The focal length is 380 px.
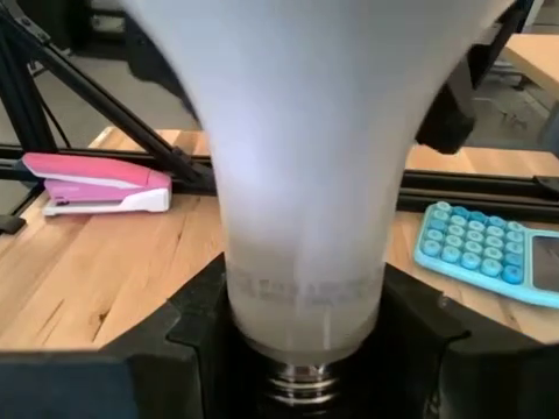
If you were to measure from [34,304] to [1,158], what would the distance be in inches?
14.01

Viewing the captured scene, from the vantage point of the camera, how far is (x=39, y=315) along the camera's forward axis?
357mm

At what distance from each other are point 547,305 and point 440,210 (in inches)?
5.63

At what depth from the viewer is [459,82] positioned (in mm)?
105

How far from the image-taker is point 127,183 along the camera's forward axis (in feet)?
1.52

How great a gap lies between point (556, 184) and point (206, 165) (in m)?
0.48

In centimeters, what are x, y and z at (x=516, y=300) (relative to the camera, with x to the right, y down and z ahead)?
(23.8, 9.2, 39.2)

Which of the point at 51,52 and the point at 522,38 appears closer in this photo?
the point at 51,52

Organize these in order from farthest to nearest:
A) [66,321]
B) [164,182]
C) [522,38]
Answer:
[522,38] > [164,182] > [66,321]

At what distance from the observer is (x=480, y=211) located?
0.49m

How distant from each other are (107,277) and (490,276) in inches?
15.88

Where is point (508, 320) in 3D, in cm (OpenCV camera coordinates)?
(21.9, 10.7, 37.3)

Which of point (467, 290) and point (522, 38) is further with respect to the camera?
point (522, 38)

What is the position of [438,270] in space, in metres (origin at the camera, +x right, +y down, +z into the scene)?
(0.169, 0.065, 0.412)

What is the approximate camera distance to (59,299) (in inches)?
14.69

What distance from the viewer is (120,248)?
43.5 cm

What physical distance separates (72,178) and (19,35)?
0.17 metres

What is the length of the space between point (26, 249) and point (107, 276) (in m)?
0.12

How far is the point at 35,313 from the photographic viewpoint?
35.9 centimetres

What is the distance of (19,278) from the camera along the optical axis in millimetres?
393

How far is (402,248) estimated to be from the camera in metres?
0.45

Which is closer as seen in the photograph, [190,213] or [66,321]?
[66,321]

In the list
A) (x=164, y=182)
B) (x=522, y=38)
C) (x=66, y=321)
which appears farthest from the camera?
(x=522, y=38)
